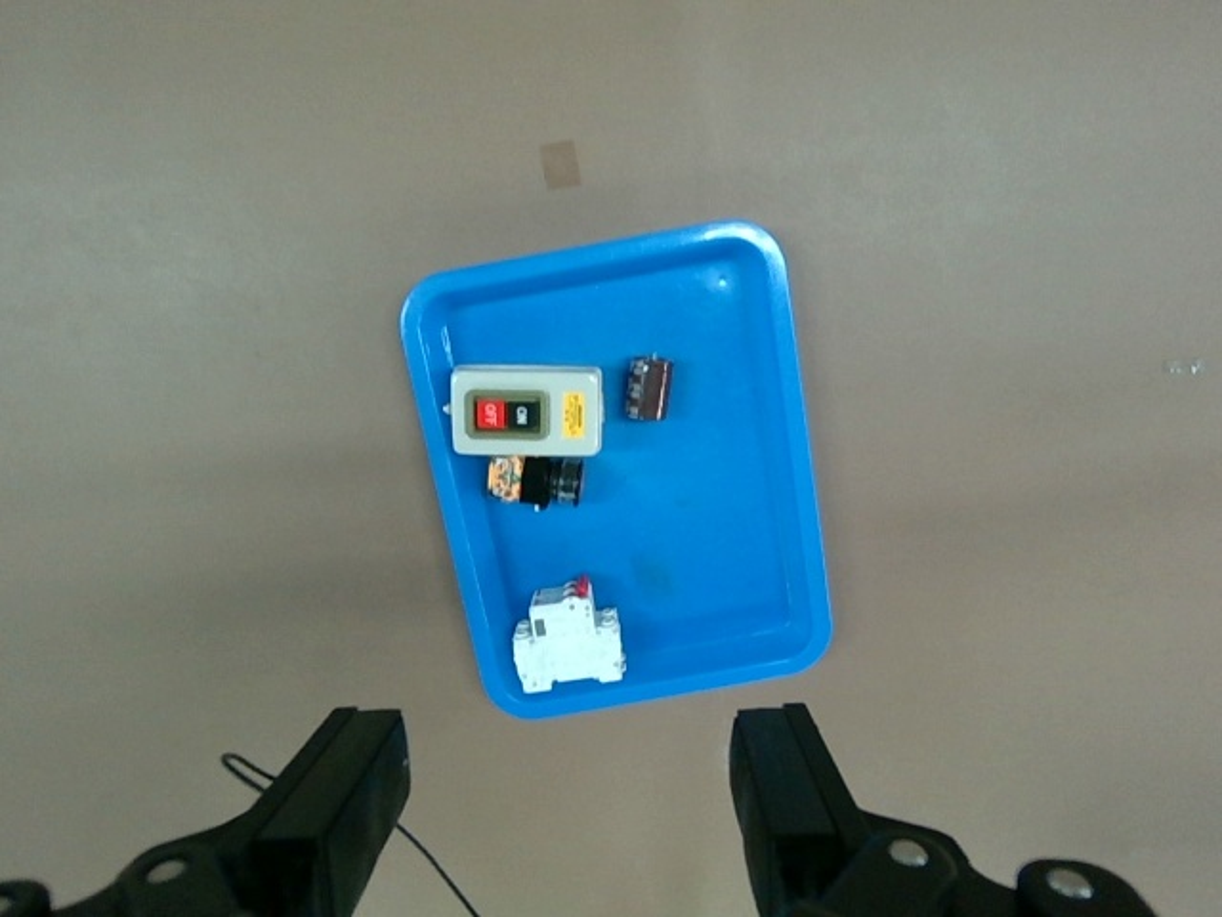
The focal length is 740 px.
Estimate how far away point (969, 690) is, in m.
0.59
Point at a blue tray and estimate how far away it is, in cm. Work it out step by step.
Location: (694, 535)
Edge pixels: (583, 246), (664, 695)
Size in pixels = √((664 − 583)² + (695 − 246)²) = 456 px
Real size ≈ 33.0 cm
Depth = focal length × real size / size in pixels = 740 × 33.0 / 456 = 53.6 cm
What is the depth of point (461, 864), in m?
0.62
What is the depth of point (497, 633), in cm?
54.8
